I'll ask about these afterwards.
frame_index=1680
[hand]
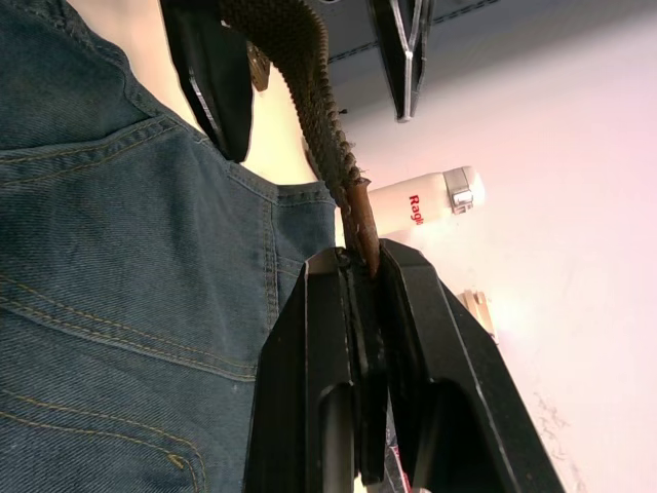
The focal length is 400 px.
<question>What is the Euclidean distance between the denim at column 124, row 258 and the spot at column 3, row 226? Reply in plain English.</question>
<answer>distance from the denim at column 124, row 258 to the spot at column 3, row 226 is roughly 2.3in</answer>
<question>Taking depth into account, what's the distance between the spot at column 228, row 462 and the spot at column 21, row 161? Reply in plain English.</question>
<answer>The spot at column 228, row 462 and the spot at column 21, row 161 are 8.1in apart.</answer>
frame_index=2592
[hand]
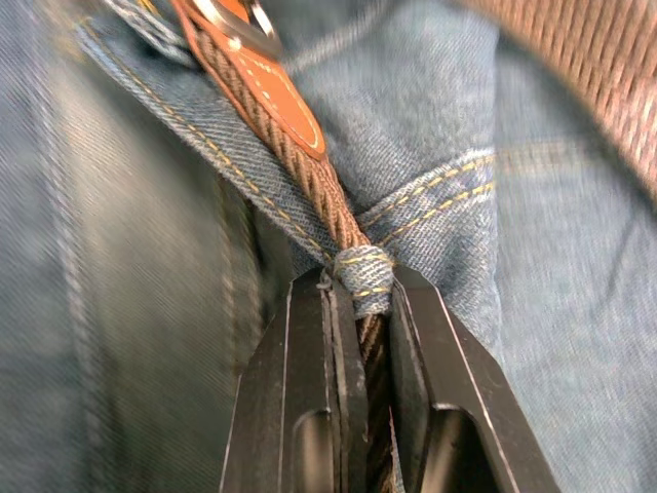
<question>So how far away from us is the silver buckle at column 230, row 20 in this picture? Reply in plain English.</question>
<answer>Looking through the camera, the silver buckle at column 230, row 20 is about 3.6in away.</answer>
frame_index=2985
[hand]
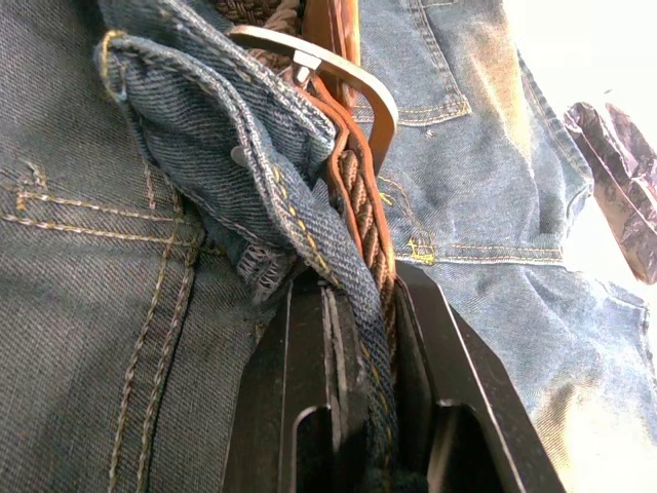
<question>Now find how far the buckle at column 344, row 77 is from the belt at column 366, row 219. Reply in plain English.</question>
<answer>The distance separating the belt at column 366, row 219 and the buckle at column 344, row 77 is roughly 1.5in.</answer>
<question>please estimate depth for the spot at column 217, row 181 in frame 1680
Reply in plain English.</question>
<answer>From the lens, the spot at column 217, row 181 in frame 1680 is about 12.6in away.</answer>
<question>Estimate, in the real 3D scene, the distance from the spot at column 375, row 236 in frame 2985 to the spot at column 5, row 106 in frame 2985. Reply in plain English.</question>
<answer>Between the spot at column 375, row 236 in frame 2985 and the spot at column 5, row 106 in frame 2985, the distance is 3.7in.</answer>
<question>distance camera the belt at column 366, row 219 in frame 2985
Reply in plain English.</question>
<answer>The belt at column 366, row 219 in frame 2985 sits 3.1in from the camera.</answer>
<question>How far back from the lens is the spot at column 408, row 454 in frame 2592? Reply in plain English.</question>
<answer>The z-distance from the camera to the spot at column 408, row 454 in frame 2592 is 2.6in.</answer>
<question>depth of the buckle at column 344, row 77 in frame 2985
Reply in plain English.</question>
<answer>Relative to the camera, the buckle at column 344, row 77 in frame 2985 sits at a depth of 3.7in.</answer>
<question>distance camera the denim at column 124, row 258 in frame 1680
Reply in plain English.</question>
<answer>The denim at column 124, row 258 in frame 1680 sits 7.9in from the camera.</answer>
